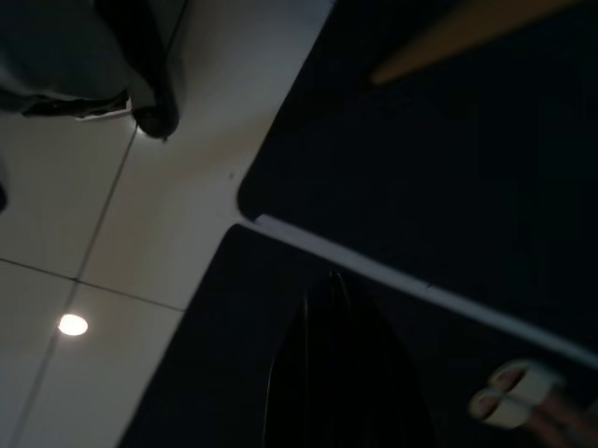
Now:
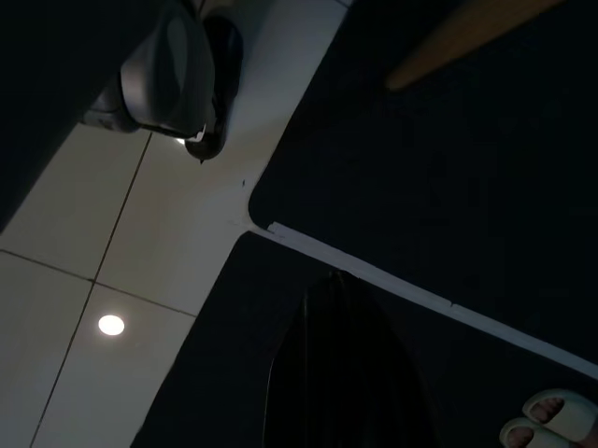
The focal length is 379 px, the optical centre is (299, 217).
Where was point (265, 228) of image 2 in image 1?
[253, 220]
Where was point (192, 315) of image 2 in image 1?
[180, 310]
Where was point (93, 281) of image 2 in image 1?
[76, 280]
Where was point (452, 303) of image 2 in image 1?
[430, 285]
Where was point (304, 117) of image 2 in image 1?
[291, 110]
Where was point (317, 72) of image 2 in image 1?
[303, 66]
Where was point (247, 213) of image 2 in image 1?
[235, 205]
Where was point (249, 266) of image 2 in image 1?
[237, 258]
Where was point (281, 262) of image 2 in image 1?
[269, 253]
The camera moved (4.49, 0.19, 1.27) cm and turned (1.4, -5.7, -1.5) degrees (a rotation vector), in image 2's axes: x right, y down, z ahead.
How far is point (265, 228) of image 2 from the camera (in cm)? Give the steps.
Match in image 1: (253, 220)
Lens distortion: small
Without the rotation = (253, 220) rotated by (-1.4, 5.7, 1.5) degrees = (291, 229)
Shift in x = 291 - 265 = 26 px
Pixels from centre = 291 - 299 = -8 px
Depth = (focal length * move right - pixels from centre * move ahead) / shift = (379 * 4.49 - (-8) * 1.27) / 26 = (1701.71 - (-10.16)) / 26 = 1711.87 / 26 = 65.8 cm
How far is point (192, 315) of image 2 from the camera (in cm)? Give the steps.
Match in image 1: (180, 310)
Lens distortion: small
Without the rotation = (180, 310) rotated by (-1.4, 5.7, 1.5) degrees = (217, 315)
Shift in x = 217 - 192 = 25 px
Pixels from centre = 217 - 299 = -82 px
Depth = (focal length * move right - pixels from centre * move ahead) / shift = (379 * 4.49 - (-82) * 1.27) / 25 = (1701.71 - (-104.14)) / 25 = 1805.85 / 25 = 72.2 cm
